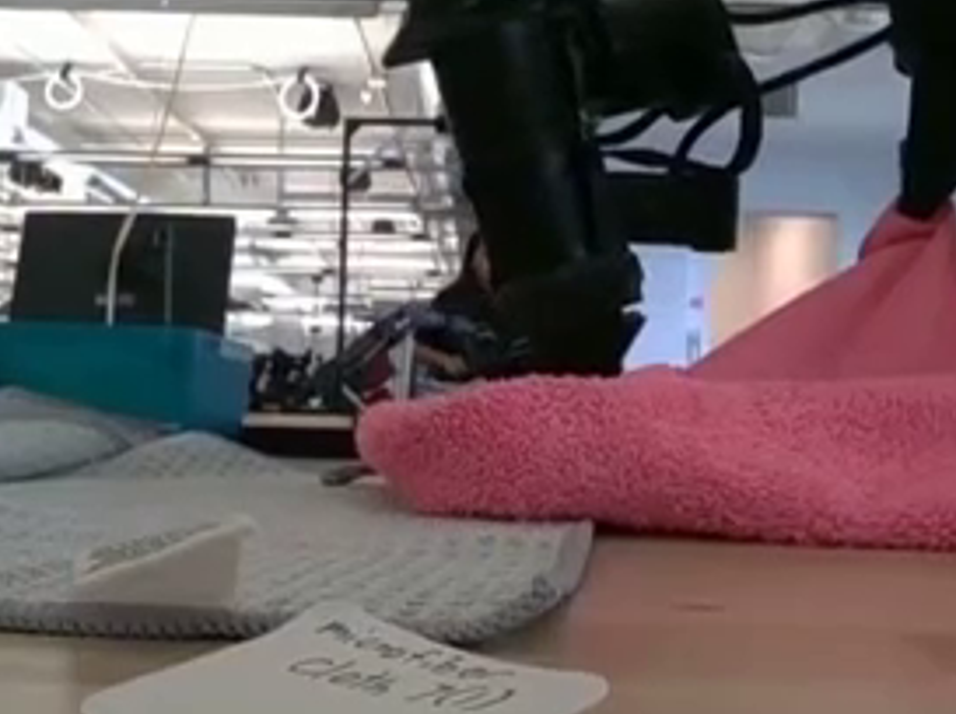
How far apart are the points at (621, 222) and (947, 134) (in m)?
0.128
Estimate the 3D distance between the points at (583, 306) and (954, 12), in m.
0.161
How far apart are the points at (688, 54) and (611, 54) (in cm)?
3.6
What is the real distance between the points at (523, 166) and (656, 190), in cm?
5.6
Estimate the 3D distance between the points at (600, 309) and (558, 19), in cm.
15.7
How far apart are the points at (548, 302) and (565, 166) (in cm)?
8.9
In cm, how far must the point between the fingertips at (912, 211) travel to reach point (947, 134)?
3.0
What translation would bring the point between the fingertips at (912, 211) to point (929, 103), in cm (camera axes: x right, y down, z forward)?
0.2, -3.8, -1.2
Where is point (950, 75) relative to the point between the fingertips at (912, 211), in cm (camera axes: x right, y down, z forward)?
0.9, -4.8, -1.3
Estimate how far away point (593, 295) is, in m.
0.408
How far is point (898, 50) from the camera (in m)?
0.439
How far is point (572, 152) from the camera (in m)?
0.477
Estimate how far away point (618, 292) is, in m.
0.407
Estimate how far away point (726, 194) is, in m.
0.471
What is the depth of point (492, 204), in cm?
48.4
